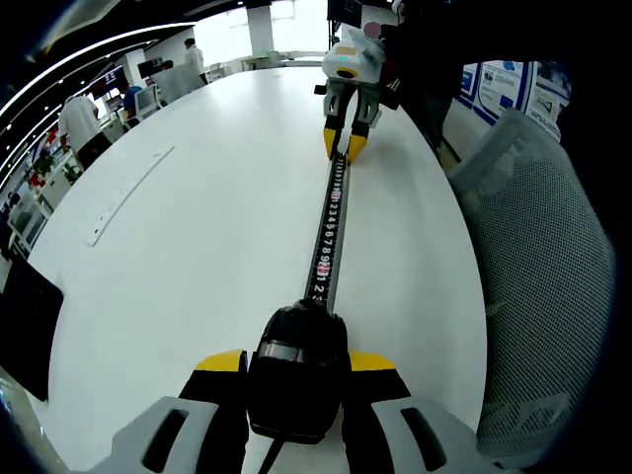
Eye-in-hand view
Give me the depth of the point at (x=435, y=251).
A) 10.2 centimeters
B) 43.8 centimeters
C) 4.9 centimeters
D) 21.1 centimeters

D) 21.1 centimeters

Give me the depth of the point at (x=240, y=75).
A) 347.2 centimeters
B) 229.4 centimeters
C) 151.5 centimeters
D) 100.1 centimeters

D) 100.1 centimeters

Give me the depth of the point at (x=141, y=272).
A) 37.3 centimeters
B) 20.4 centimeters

B) 20.4 centimeters

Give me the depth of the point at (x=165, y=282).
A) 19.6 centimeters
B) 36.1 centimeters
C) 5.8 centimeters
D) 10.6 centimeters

A) 19.6 centimeters

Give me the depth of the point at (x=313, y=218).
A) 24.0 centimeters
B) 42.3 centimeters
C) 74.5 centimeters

A) 24.0 centimeters

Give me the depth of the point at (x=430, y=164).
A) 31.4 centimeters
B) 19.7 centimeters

A) 31.4 centimeters

